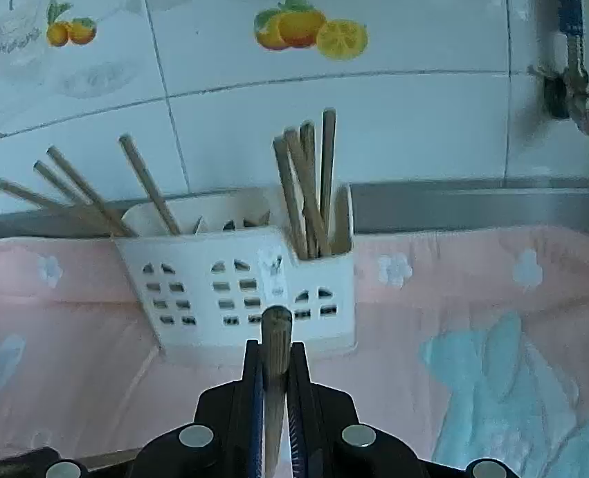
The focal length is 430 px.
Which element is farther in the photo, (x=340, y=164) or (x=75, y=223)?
(x=75, y=223)

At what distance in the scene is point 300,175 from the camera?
243 mm

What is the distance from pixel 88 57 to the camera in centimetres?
38.0

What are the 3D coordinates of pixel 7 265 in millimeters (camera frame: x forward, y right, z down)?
(487, -391, 34)

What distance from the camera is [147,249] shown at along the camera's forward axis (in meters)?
0.327

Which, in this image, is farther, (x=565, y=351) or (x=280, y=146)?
(x=565, y=351)

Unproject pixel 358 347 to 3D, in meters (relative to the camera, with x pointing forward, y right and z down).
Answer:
(0.390, 0.061, 0.102)

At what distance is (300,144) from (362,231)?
21.0cm

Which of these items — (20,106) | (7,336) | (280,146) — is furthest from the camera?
(7,336)

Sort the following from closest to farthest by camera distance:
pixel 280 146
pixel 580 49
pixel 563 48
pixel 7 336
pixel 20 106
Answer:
pixel 280 146 < pixel 580 49 < pixel 563 48 < pixel 20 106 < pixel 7 336

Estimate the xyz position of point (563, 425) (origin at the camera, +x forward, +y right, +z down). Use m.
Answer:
(0.274, 0.222, 0.149)

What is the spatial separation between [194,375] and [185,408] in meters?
0.039

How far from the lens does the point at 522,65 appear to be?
1.095ft

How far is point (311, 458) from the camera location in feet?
0.249

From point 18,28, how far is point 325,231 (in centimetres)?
40.8

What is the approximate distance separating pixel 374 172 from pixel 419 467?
0.366 metres

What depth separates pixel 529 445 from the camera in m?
0.267

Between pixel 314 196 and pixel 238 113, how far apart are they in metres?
0.178

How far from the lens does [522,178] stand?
393 mm

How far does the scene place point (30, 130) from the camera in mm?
433

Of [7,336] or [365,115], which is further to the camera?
[7,336]

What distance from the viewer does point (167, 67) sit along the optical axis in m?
0.381

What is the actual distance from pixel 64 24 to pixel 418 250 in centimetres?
43.6
